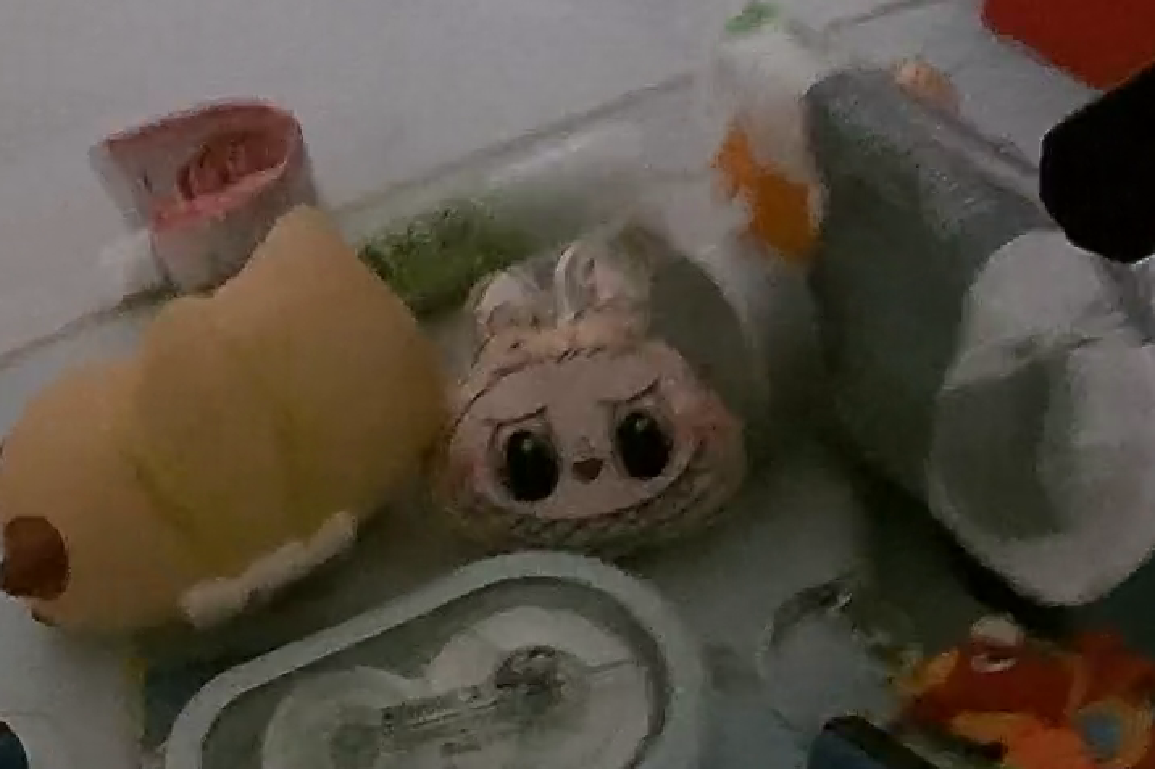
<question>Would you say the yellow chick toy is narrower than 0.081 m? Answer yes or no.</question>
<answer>yes</answer>
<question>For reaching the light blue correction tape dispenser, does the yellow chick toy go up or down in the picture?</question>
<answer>down</answer>
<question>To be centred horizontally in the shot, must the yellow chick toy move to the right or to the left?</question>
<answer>right</answer>
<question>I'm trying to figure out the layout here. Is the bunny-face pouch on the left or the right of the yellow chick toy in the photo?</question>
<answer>right</answer>
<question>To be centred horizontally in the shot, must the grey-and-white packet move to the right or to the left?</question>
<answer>left</answer>
